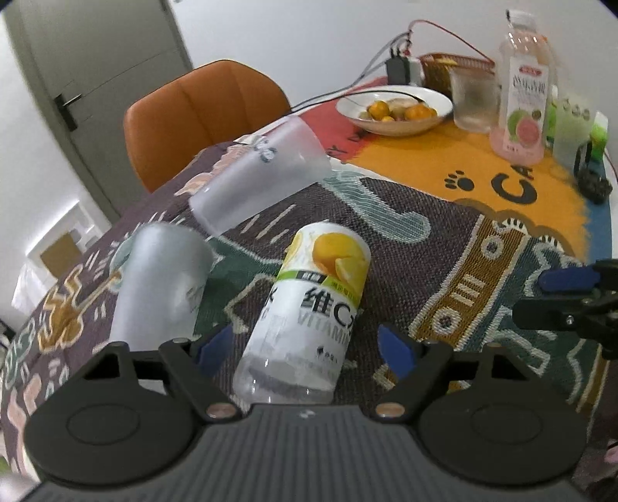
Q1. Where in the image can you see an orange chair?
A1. (x=201, y=112)

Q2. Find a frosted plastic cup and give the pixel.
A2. (x=263, y=174)

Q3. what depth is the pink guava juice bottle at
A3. Roughly 0.235m.

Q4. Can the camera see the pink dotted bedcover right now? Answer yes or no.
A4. No.

